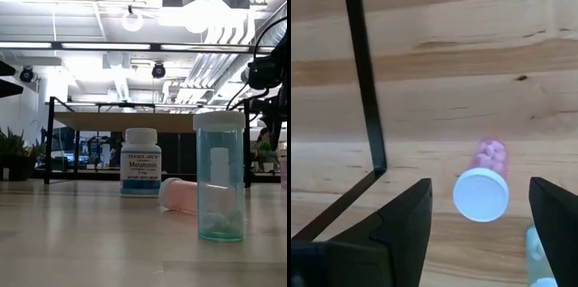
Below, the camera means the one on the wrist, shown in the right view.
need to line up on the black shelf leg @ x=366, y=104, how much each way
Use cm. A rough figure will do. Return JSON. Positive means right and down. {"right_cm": -8, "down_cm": -2}
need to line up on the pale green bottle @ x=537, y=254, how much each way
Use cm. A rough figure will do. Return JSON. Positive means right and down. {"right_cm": 4, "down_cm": 7}
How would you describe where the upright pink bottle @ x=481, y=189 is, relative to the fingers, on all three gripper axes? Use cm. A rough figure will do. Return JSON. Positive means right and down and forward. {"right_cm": 0, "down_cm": 1, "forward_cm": 1}
